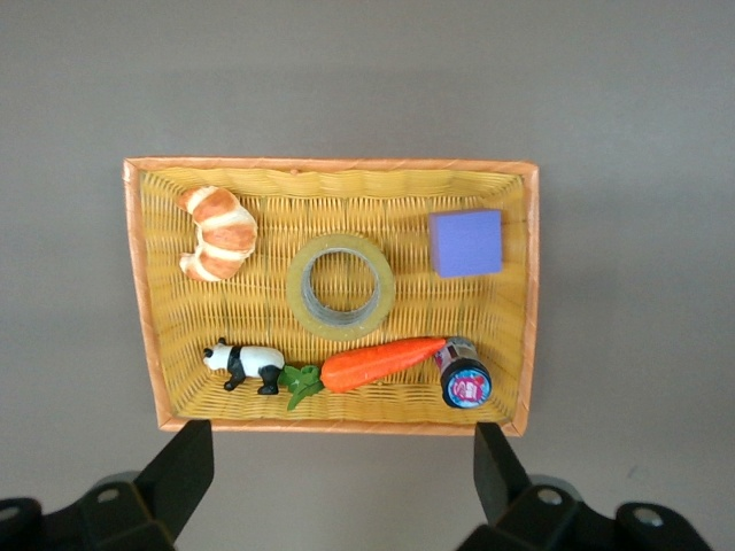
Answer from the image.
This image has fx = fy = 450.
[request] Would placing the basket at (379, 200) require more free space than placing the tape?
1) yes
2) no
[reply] 1
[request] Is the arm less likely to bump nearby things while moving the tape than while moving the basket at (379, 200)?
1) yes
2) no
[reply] 1
